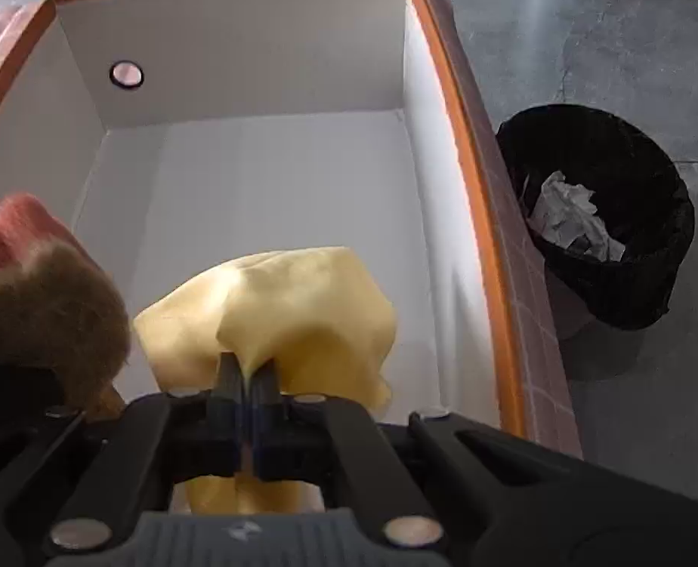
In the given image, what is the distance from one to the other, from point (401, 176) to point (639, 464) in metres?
0.597

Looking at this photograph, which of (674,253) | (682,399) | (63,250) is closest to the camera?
(63,250)

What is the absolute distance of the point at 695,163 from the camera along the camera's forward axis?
3.042 feet

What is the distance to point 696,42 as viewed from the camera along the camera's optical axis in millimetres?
1135

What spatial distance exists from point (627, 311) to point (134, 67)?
1.858 ft

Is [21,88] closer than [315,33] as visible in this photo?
Yes

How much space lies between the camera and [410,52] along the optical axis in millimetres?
305

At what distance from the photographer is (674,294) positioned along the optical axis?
0.796 m

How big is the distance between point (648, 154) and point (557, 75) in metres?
0.530

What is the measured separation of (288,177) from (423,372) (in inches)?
5.68

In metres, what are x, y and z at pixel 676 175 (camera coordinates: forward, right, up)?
(0.564, 0.381, 0.112)

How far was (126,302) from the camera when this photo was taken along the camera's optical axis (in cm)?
29.2

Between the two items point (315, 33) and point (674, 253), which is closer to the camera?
point (315, 33)

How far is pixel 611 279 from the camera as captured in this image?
570 mm

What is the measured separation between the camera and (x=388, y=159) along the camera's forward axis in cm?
34.1

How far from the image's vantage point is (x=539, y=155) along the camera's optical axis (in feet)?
2.246

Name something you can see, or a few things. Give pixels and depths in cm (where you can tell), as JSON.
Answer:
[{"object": "black waste bin", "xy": [597, 211], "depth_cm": 69.4}, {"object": "yellow cloth", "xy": [279, 309]}]

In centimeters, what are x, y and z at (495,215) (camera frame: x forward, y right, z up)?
(18.7, 5.0, 2.2)
